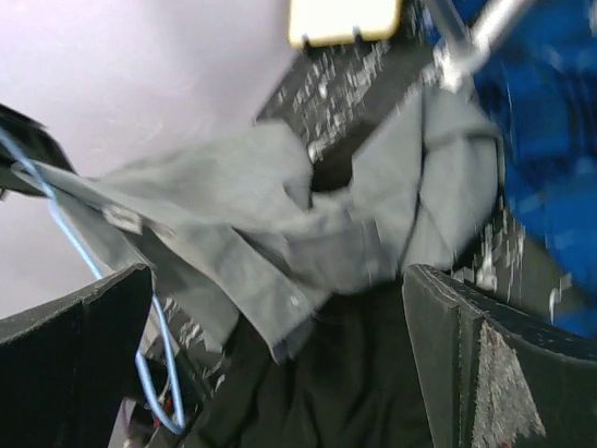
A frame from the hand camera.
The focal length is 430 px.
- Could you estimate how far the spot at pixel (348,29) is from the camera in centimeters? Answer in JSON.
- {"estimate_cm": 70.1}
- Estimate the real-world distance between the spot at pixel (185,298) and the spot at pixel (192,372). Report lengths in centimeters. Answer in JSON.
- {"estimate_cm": 24.1}
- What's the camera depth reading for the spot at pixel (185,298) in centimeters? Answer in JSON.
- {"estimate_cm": 40.9}
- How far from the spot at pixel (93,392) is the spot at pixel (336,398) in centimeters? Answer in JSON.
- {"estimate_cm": 29.5}
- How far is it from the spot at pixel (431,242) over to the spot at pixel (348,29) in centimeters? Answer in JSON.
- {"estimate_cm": 45.5}
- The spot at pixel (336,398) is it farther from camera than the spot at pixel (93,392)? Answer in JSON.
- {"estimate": true}
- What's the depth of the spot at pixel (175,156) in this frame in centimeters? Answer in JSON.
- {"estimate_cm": 47.9}
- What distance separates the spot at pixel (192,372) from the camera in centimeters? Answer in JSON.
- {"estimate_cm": 60.2}
